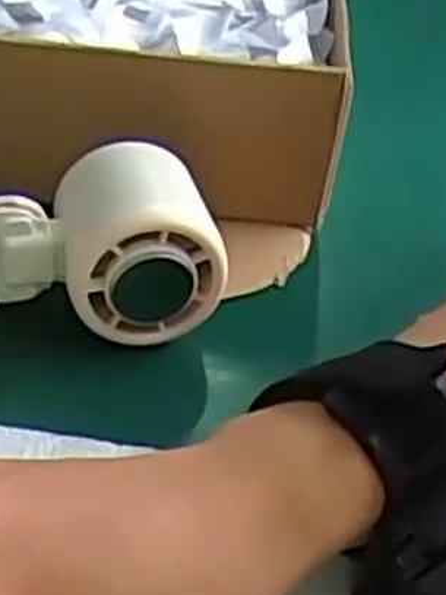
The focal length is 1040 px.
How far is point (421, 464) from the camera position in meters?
0.260

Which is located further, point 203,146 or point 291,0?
point 291,0

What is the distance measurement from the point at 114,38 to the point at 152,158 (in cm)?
9.4

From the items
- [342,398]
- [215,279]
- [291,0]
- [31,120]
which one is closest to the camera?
[342,398]

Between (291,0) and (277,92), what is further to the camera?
(291,0)

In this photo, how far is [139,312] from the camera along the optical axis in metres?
0.366

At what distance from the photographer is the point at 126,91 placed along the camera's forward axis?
402 millimetres

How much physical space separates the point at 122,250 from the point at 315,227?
0.400 ft

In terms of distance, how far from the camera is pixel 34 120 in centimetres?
41.2

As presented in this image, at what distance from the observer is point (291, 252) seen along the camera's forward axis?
17.07 inches

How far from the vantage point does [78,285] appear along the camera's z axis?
0.364 m

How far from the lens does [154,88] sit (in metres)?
0.401

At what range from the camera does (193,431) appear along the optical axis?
0.386 m

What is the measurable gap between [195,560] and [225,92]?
0.229 meters

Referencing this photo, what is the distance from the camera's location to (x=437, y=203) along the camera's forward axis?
47.9 cm

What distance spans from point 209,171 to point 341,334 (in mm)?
85

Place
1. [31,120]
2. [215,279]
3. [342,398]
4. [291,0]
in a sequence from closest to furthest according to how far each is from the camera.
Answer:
1. [342,398]
2. [215,279]
3. [31,120]
4. [291,0]

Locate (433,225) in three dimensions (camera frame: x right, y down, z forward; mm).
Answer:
(93, -31, 468)

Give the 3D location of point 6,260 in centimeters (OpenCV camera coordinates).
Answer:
(-7.6, -1.3, 36.4)

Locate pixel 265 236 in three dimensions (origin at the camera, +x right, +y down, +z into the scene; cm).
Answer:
(1.7, -2.5, 43.8)

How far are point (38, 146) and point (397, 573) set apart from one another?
0.782 ft

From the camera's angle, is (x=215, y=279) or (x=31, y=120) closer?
(x=215, y=279)

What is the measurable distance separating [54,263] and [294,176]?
4.50 inches
